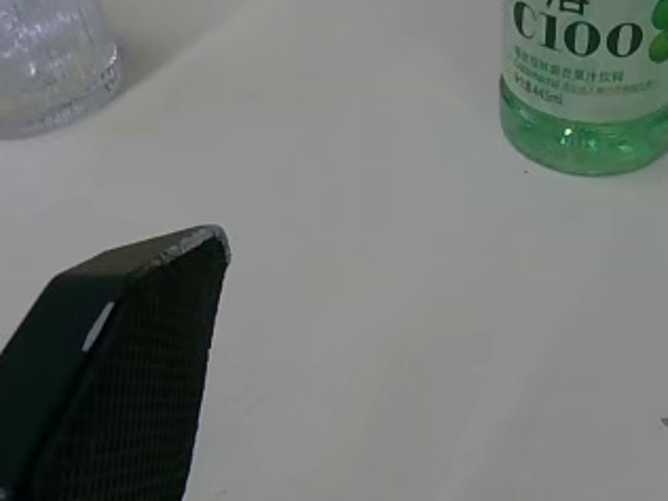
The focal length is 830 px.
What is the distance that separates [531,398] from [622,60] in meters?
0.10

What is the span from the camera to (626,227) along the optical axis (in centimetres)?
25.0

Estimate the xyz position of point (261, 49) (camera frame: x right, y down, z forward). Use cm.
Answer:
(-3.0, -8.3, 34.1)

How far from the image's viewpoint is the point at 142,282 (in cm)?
7.6

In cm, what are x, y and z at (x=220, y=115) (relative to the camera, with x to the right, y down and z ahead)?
(-4.2, -5.1, 31.4)

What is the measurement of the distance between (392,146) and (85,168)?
10.8 cm

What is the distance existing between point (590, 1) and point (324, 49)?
135 mm

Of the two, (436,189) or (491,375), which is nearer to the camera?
(491,375)

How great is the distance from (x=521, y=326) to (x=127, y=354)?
17.1 centimetres

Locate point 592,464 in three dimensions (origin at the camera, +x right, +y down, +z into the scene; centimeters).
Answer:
(6.3, 5.2, 20.0)

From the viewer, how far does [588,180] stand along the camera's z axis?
266 millimetres

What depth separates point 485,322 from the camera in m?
0.23

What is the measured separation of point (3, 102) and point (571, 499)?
0.23 metres

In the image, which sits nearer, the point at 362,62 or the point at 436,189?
the point at 436,189

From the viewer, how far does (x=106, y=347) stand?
0.232ft

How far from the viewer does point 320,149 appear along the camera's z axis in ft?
0.96

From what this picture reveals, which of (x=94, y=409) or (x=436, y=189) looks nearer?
(x=94, y=409)

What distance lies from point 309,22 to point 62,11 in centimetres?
10.1

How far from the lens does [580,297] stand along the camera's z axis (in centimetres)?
23.4

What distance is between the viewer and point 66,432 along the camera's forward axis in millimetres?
65

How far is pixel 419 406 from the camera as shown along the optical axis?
0.22 meters

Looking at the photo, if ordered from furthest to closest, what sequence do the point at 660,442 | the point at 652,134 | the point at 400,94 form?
the point at 400,94, the point at 652,134, the point at 660,442

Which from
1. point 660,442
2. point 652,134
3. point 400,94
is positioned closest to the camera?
point 660,442
